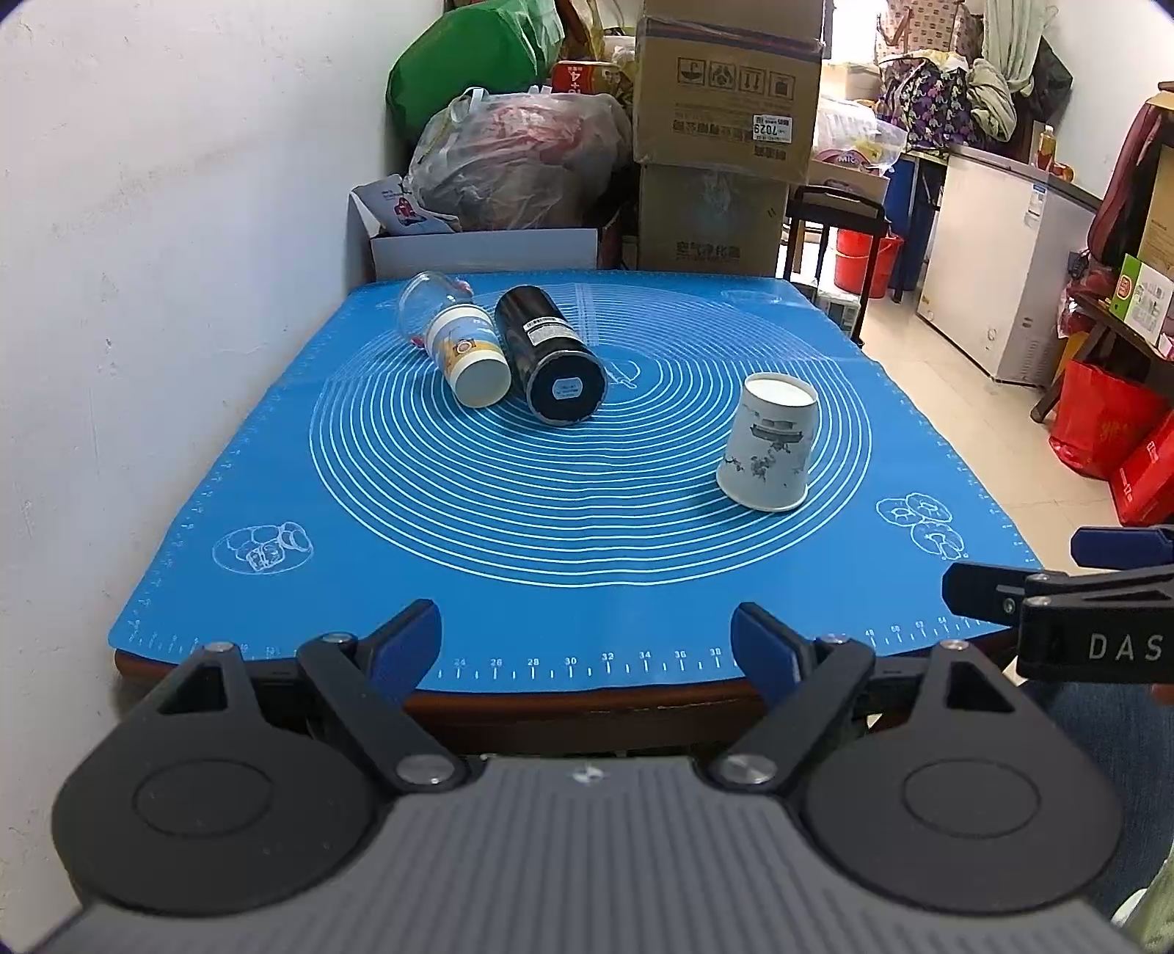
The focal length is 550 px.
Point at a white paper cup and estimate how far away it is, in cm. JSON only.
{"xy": [769, 442], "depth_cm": 35.1}
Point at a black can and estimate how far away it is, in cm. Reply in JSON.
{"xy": [551, 357], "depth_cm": 42.2}
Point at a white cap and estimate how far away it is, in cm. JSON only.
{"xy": [456, 338], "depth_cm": 46.8}
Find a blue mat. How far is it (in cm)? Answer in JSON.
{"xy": [514, 558], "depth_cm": 33.9}
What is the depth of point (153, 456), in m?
0.346
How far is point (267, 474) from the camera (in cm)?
39.9
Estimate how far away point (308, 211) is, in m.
0.597
